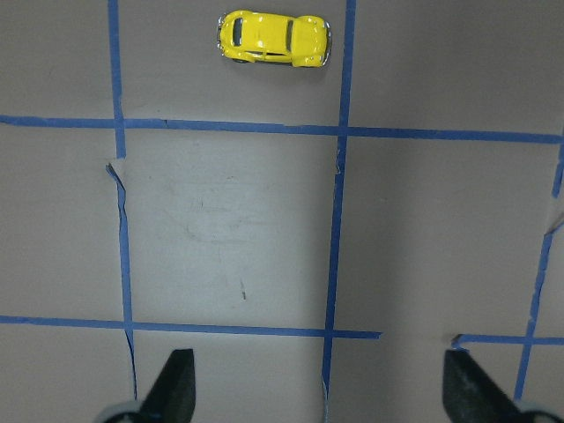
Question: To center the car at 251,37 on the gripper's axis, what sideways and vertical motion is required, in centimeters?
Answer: Left: 4.6 centimeters and up: 19.8 centimeters

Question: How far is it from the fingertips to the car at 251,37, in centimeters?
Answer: Roughly 32.5 centimeters

